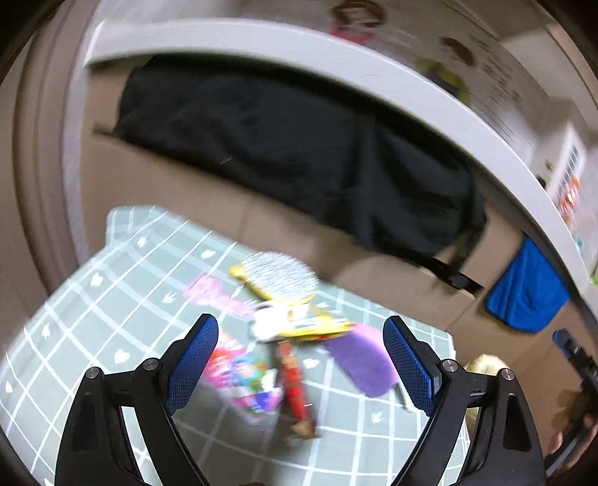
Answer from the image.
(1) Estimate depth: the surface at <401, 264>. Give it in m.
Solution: Around 0.336 m.
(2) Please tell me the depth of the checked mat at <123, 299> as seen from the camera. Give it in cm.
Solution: Around 20.8 cm.
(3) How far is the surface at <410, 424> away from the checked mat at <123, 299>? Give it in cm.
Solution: Looks like 38.4 cm.
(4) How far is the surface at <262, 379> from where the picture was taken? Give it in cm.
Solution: Close to 18.8 cm.
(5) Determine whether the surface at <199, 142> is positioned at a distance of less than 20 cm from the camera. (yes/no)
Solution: No.
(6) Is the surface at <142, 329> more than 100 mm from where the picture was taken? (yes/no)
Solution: Yes.
